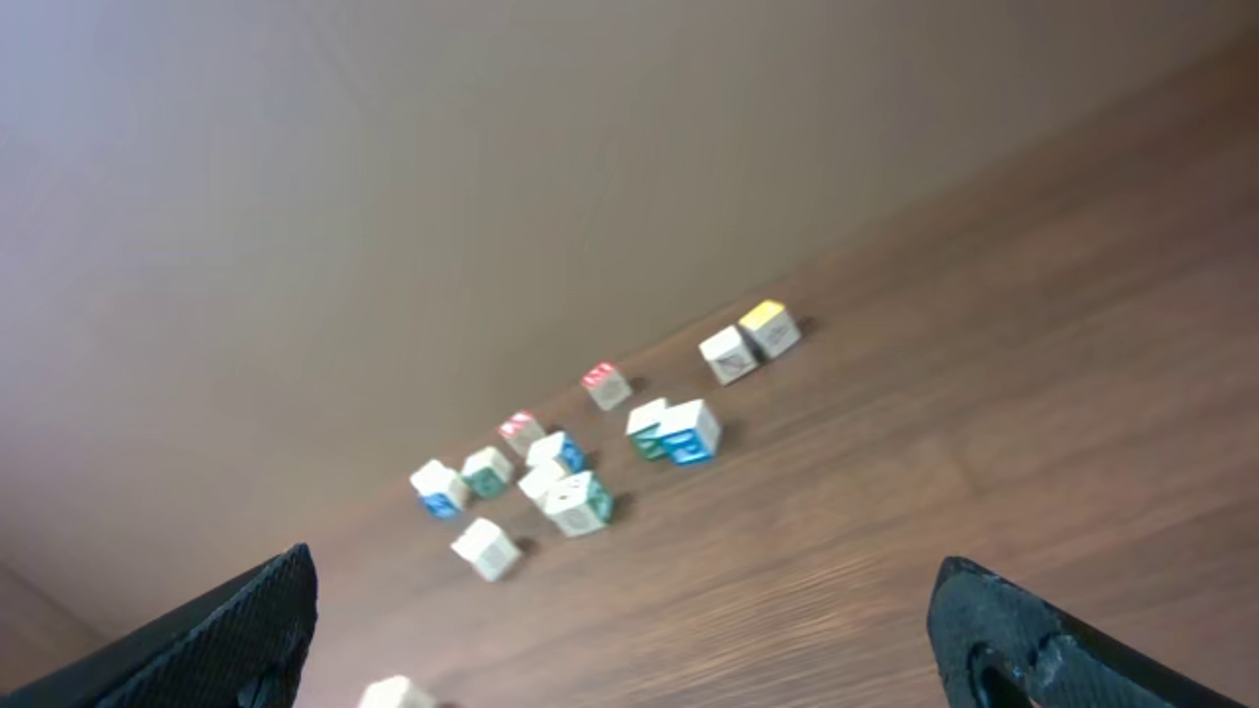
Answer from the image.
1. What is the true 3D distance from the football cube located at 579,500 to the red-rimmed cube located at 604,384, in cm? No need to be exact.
16
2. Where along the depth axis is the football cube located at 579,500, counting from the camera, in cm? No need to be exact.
43
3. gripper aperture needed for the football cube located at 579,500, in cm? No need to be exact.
4
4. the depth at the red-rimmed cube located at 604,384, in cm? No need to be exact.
57
